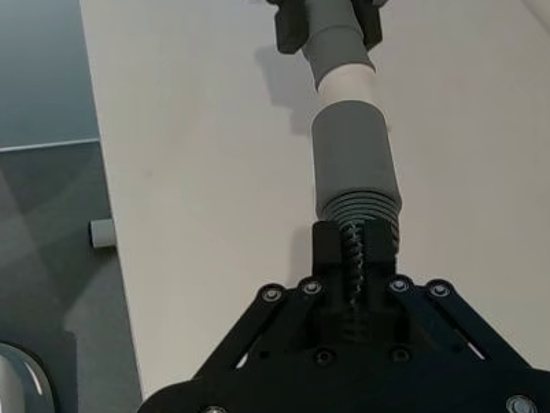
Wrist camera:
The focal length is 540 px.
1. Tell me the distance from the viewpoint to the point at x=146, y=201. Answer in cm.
approx. 36.4 centimeters
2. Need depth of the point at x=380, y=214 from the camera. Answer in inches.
approx. 6.6 inches
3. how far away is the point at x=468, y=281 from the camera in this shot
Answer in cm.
approx. 37.0 centimeters
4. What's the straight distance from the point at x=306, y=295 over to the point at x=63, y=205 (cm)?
approx. 115.2 centimeters
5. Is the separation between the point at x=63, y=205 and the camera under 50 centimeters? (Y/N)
N
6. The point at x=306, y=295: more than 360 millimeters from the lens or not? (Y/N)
N
